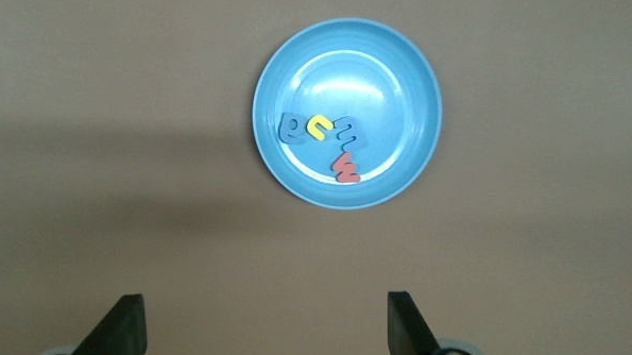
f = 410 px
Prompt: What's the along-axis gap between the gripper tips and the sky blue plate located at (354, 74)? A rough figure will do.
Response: 287 millimeters.

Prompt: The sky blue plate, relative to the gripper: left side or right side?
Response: Right.

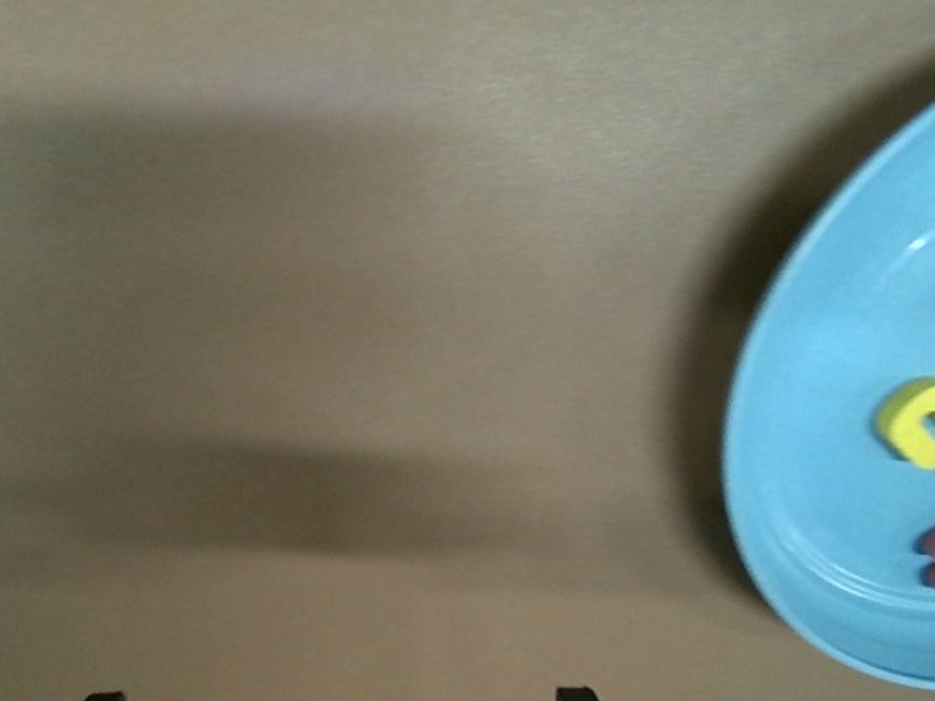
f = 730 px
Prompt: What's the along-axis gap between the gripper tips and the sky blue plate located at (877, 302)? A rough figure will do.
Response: 49 millimeters.

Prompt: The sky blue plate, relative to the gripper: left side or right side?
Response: Right.

